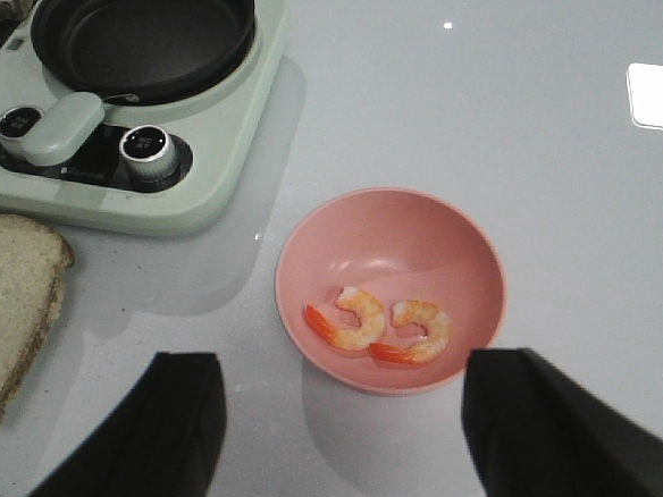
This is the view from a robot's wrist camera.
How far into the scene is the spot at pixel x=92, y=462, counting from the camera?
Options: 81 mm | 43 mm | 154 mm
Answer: 81 mm
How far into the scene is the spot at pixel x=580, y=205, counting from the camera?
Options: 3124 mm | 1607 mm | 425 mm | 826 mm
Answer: 425 mm
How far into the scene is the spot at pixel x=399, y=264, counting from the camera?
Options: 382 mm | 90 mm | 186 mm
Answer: 382 mm
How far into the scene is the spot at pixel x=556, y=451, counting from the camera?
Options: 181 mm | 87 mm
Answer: 87 mm
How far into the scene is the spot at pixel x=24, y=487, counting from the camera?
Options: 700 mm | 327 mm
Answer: 327 mm
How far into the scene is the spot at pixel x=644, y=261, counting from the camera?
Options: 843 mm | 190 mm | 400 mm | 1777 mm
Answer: 400 mm
